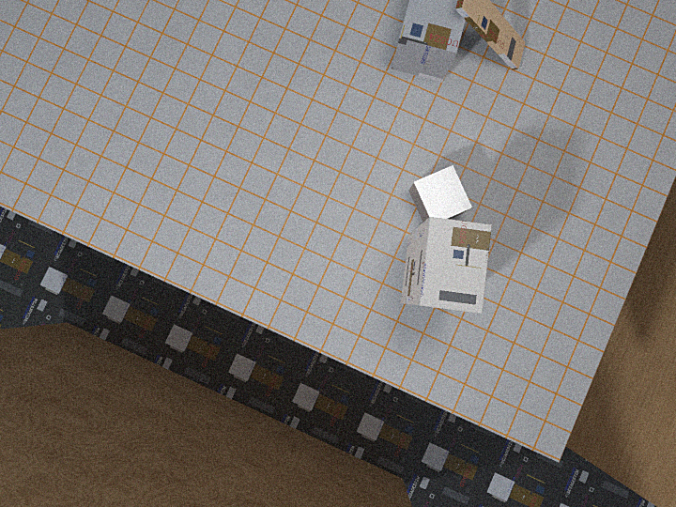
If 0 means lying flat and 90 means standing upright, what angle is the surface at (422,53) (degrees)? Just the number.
90
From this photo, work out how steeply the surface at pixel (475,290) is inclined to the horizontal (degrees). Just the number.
0
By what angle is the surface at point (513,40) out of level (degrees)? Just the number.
45
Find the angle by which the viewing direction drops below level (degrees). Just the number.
85
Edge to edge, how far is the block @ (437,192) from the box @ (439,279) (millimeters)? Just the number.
11
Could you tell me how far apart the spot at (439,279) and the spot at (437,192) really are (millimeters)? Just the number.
179
